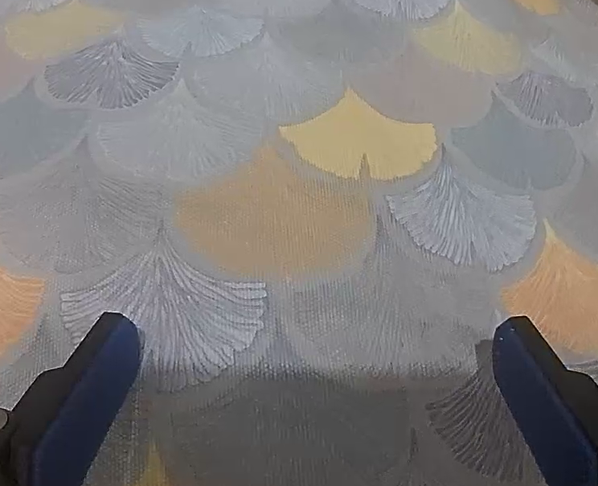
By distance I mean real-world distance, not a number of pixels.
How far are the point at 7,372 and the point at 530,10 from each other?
11.7 inches
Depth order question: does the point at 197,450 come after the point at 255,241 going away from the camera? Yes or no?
no
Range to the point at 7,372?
4.3 inches
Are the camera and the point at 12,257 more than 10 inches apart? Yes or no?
no
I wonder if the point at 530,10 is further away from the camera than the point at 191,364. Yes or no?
yes
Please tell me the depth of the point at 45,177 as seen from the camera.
5.6 inches
